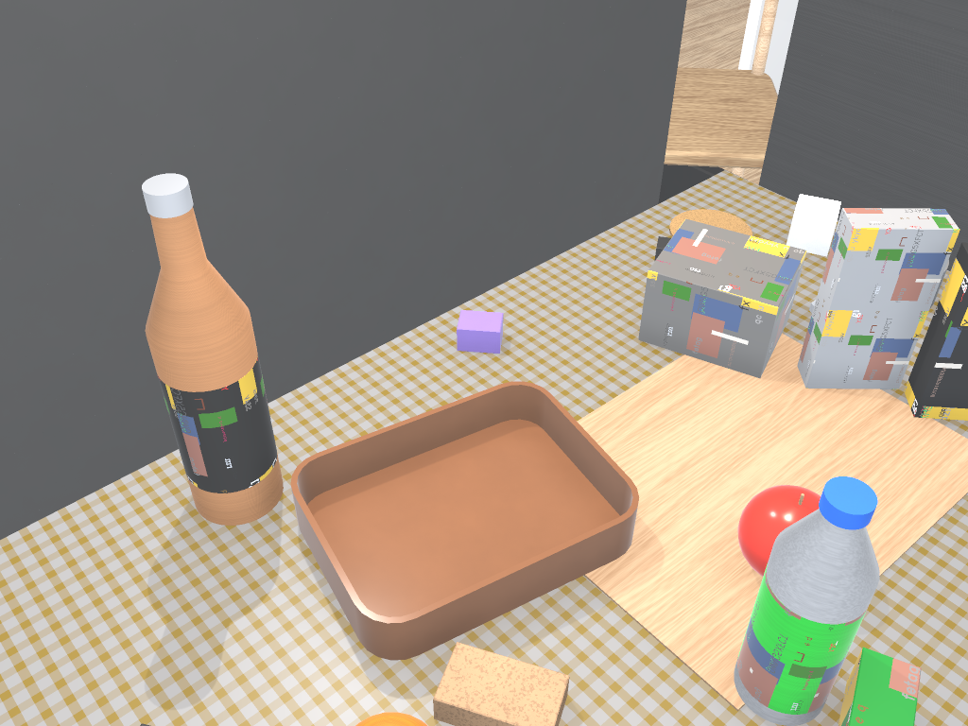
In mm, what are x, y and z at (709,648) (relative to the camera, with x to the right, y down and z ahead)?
(167, 212, 694)

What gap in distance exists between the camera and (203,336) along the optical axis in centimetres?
66.5

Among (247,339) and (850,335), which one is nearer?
(247,339)

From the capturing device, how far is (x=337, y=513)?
789 mm

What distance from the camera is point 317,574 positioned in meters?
0.747

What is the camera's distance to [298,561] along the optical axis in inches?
29.78

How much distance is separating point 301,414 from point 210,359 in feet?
0.735

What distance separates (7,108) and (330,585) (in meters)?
0.444

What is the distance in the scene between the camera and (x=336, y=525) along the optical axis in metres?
0.779

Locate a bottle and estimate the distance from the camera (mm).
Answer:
(208, 368), 677 mm

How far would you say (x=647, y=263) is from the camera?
42.94 inches

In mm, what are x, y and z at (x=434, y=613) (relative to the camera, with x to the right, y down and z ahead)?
(-35, 178, 667)

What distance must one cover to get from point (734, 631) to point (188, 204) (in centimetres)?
50.1

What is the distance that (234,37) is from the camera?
814mm

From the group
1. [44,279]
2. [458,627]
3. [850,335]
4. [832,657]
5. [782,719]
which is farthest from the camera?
[850,335]

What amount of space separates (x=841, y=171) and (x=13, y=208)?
1.008m

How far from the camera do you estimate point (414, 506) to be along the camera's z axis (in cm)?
79.6

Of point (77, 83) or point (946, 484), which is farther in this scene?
point (946, 484)
